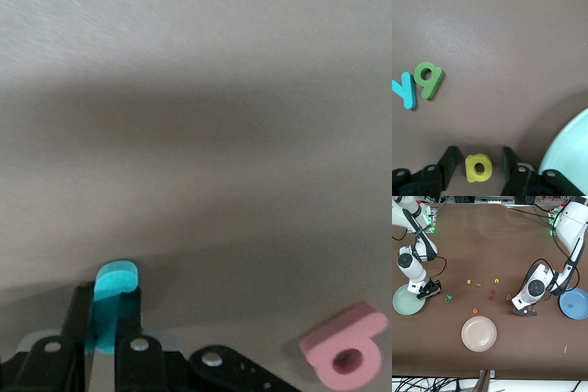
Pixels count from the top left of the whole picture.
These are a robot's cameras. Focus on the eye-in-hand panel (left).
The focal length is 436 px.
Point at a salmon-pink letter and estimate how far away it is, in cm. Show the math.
Location: (345, 355)
Edges: (334, 318), (371, 379)
Size in the image = √((371 − 334)² + (379 − 318)²) = 71 px
True size ≈ 2.8 cm
Distance = focal length × true size / size in the image = 436 × 2.8 / 71 = 17.2 cm
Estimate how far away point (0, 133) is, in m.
0.15
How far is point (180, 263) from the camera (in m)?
0.16
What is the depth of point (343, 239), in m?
0.16
